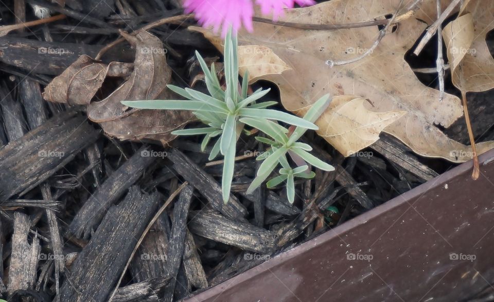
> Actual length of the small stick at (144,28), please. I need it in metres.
about 0.047 m
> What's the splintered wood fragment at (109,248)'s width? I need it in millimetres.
about 18 mm
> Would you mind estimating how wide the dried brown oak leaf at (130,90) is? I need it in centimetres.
about 4.5 cm
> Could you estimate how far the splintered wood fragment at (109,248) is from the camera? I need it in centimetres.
about 29.7 cm
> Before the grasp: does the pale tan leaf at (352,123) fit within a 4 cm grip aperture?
yes
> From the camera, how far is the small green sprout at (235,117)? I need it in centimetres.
about 27.7 cm
